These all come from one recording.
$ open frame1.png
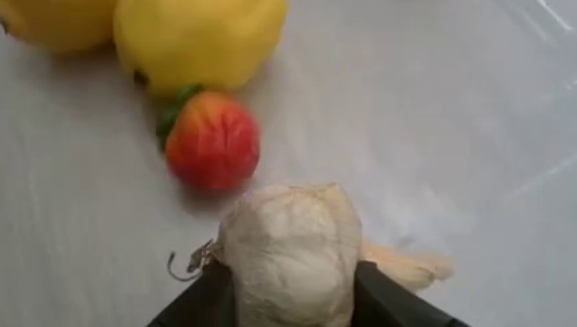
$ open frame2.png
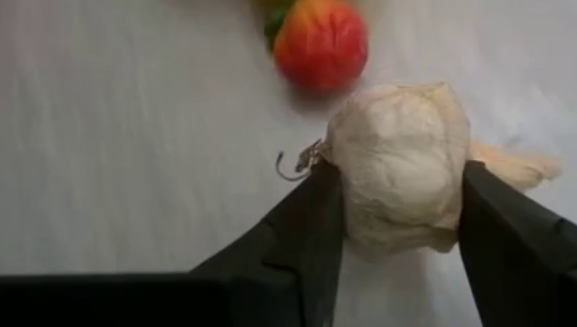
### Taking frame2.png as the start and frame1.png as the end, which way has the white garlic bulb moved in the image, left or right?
left

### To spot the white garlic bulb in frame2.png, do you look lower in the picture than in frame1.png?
no

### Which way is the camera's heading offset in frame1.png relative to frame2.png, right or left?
right

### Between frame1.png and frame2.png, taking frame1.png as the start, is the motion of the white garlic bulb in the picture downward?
no

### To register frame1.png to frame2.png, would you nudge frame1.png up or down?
up

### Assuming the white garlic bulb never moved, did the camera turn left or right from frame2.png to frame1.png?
right

